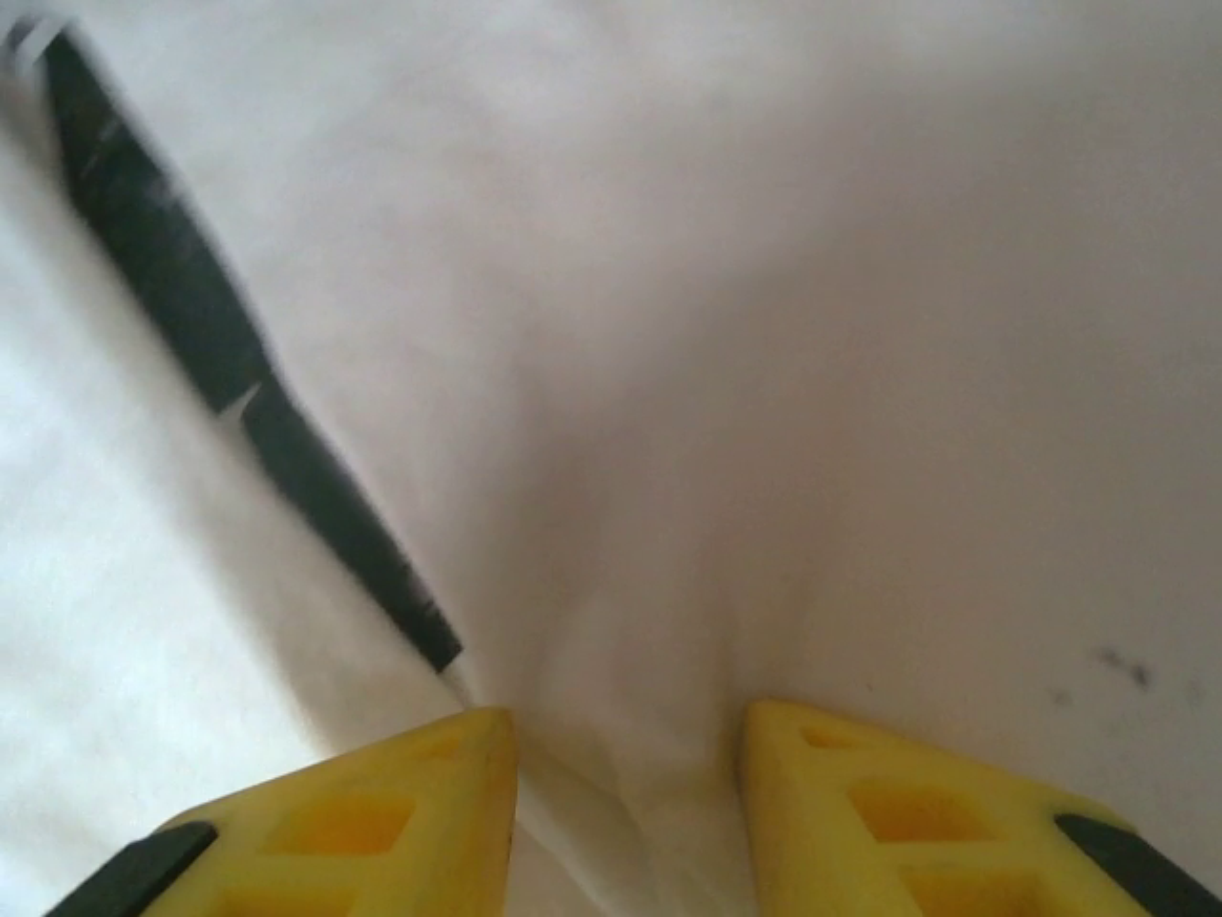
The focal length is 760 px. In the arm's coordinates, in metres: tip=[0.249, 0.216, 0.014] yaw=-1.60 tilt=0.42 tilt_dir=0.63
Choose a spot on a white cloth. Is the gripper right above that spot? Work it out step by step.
White cloth: pixel (757, 348)
Going straight down, the gripper lands at: (632, 734)
Gap right in the image: about 0.016 m
Gap up in the image: about 0.047 m
Image right, in the arm's axes = (cos(yaw), sin(yaw)) = (cos(-1.60), sin(-1.60)) = (-0.029, -1.000)
Image up, in the arm's axes = (-sin(yaw), cos(yaw)) = (1.000, -0.029)
Move = gap right * image right + gap up * image up = 0.016 * (-0.029, -1.000) + 0.047 * (1.000, -0.029) = (0.047, -0.017) m
Goal = tip + move = (0.249, 0.216) + (0.047, -0.017) = (0.296, 0.199) m
Distance to move = sqrt(0.047^2 + (-0.017)^2) = 0.050 m
Lined up (within 0.02 m)? 0.050 >= 0.02, so no
